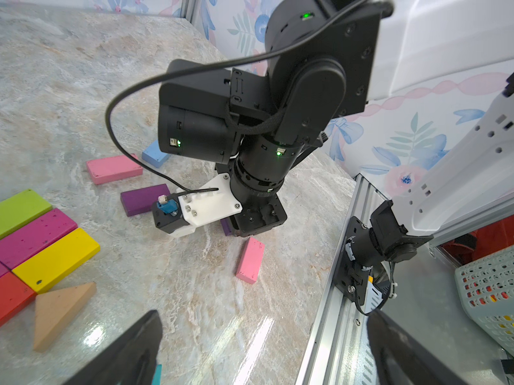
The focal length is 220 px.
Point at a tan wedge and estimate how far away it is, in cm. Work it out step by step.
Position in the image: (58, 307)
Endpoints: (38, 294), (70, 321)
Size in pixels = sqrt((70 - 38)**2 + (321 - 294)**2) = 42 px
True size ~ 3.5 cm
Depth = focal length * true size / size in pixels = 220 * 3.5 / 42 = 18.3 cm
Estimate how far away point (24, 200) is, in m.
0.23
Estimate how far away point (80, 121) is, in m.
0.32
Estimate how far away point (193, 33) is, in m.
0.63
